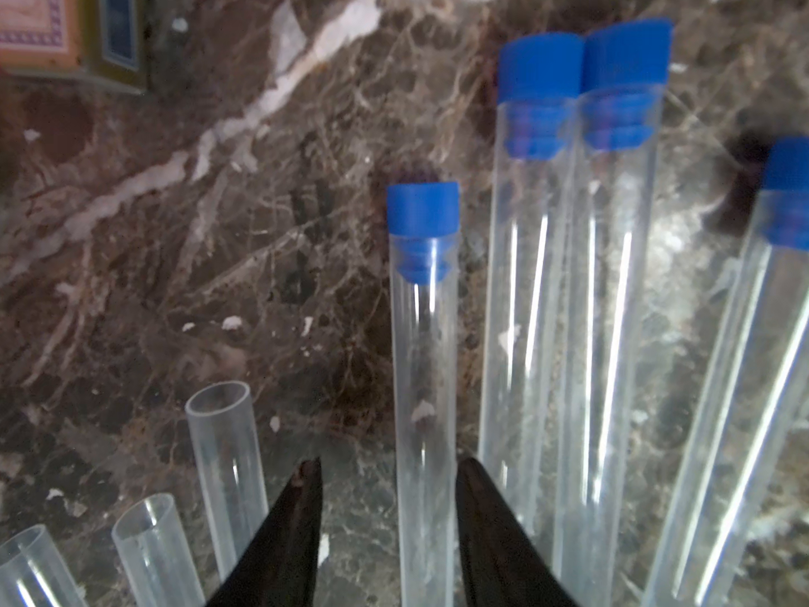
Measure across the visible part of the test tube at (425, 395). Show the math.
Real size: about 1.6 cm
Edge pixels: (393, 395), (456, 395)
Size in pixels = 456 - 393 = 63 px
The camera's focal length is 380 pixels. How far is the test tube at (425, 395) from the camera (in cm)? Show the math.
Depth = focal length * real size / size in pixels = 380 * 1.6 / 63 = 9.7 cm
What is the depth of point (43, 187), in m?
0.095
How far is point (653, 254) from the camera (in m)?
0.088
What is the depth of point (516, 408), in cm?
9.8
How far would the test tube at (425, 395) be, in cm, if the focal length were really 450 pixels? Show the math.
Depth = focal length * real size / size in pixels = 450 * 1.6 / 63 = 11.4 cm
